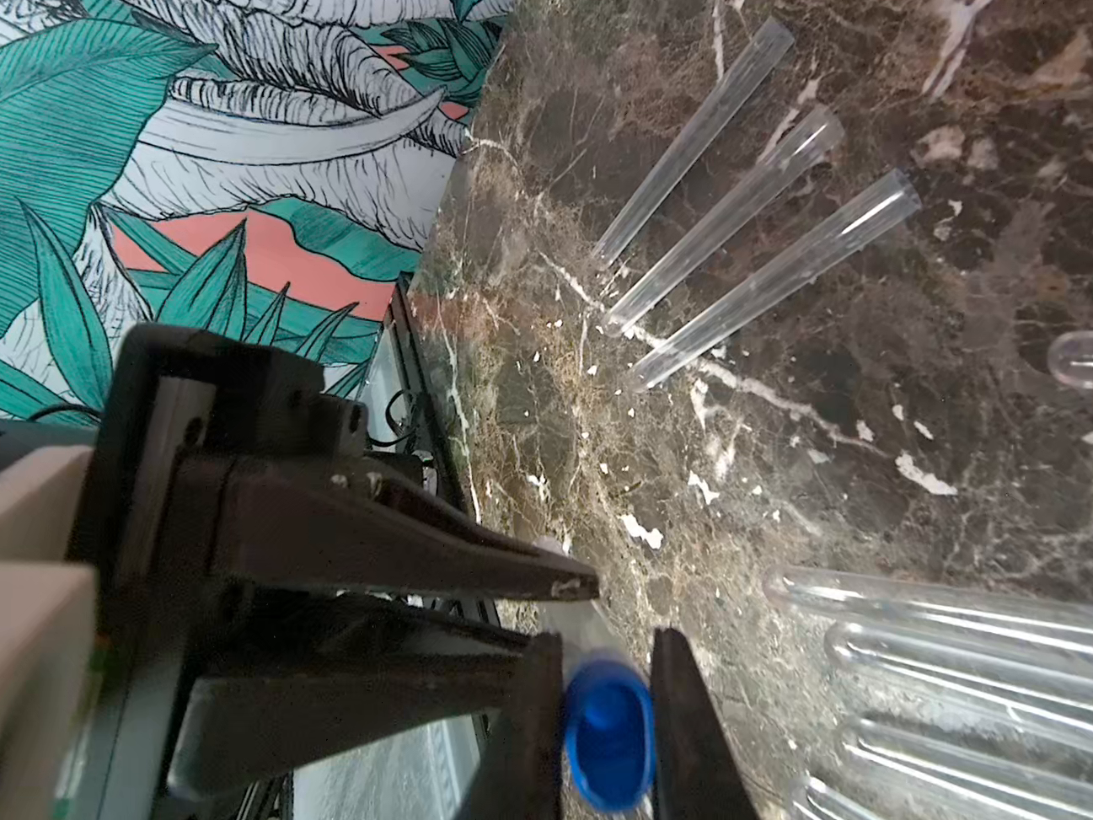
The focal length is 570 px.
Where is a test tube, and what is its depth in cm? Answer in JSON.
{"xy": [771, 41], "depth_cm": 25.3}
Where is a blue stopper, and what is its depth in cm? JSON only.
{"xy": [608, 698], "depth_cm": 8.8}
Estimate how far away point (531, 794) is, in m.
0.063
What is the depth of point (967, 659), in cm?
15.6
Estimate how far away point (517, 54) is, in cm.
52.1
